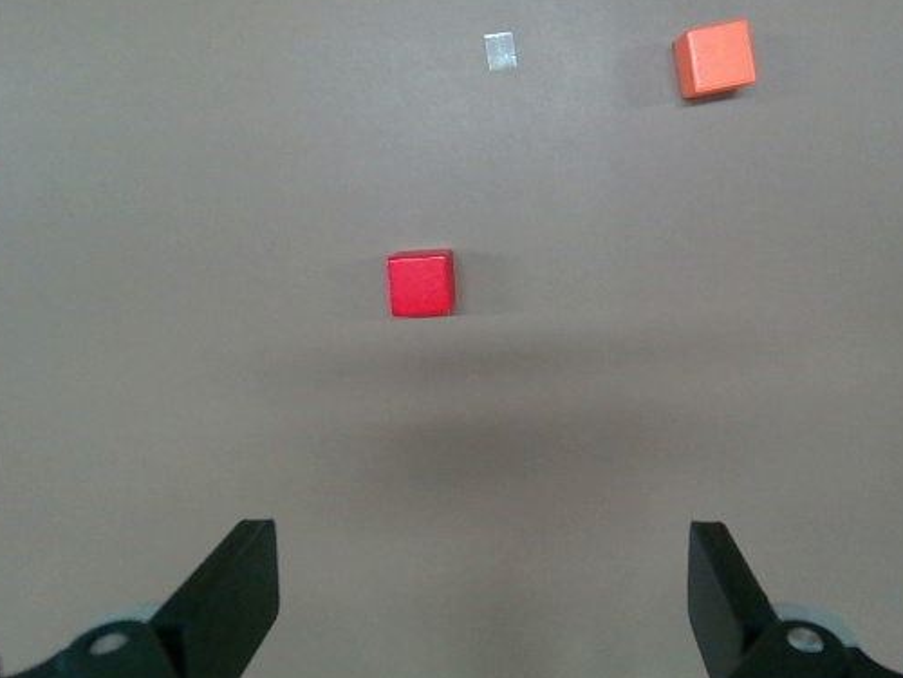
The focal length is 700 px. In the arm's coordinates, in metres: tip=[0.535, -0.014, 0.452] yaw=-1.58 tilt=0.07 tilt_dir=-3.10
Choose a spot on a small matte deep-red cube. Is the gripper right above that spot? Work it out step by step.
Small matte deep-red cube: at (421, 275)
Where the gripper would land: (515, 264)
Error right in the picture ≈ -0.075 m
Error up in the picture ≈ -0.001 m
Picture right, in the arm's axes = (cos(yaw), sin(yaw)) = (cos(-1.58), sin(-1.58)) = (-0.009, -1.000)
Picture up, in the arm's axes = (-sin(yaw), cos(yaw)) = (1.000, -0.009)
Move = error right × picture right + error up × picture up = -0.075 × (-0.009, -1.000) + (-0.001) × (1.000, -0.009) = (0.000, 0.075) m
Goal = tip + move = (0.535, -0.014) + (0.000, 0.075) = (0.535, 0.061) m
Length of the move = √(0.000² + 0.075²) = 0.075 m
Lined up (within 0.02 m)? 0.075 ≥ 0.02, so no
